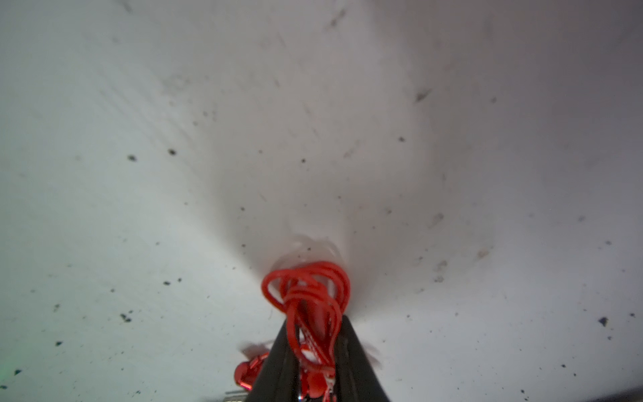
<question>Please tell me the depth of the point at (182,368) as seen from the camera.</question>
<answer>about 0.108 m</answer>
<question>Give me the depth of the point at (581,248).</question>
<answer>about 0.083 m</answer>
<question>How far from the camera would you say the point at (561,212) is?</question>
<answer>about 0.074 m</answer>
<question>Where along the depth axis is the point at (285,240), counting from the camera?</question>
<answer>about 0.071 m</answer>
